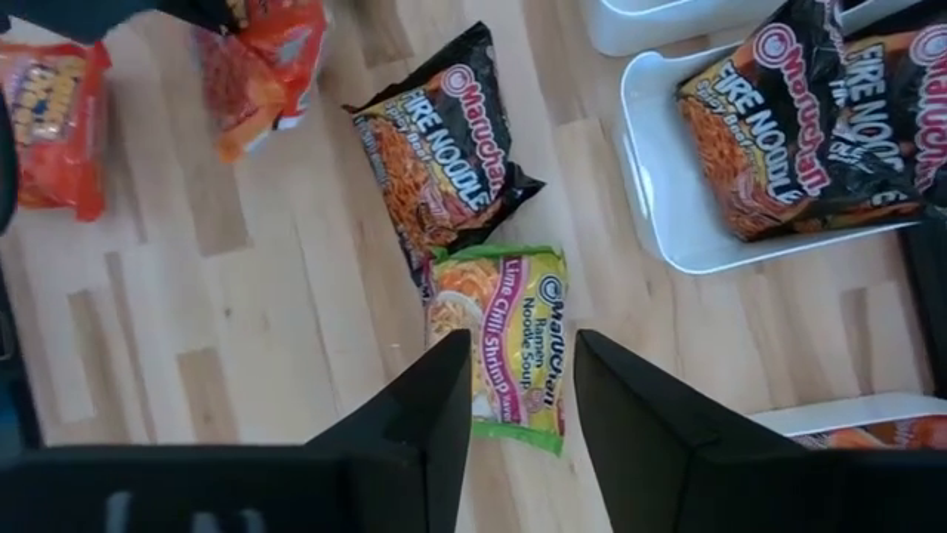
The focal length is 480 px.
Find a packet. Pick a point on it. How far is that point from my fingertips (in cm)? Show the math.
Where the fingertips would meet: pixel (526, 349), depth: about 10.9 cm
Packet: pixel (497, 283), depth: about 35.0 cm
Forward = object depth - fingertip depth = 35.0 - 10.9 = 24.1 cm
Right of the fingertips: about 0.3 cm
Down from the fingertips: about -0.7 cm
Distance = sqrt(forward^2 + right^2 + down^2) = sqrt(24.1^2 + 0.3^2 + (-0.7)^2) = 24.1 cm
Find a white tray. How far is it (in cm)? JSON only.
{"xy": [685, 237], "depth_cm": 36.2}
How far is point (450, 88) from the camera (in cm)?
34.0
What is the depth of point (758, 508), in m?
0.046
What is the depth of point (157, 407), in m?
0.412
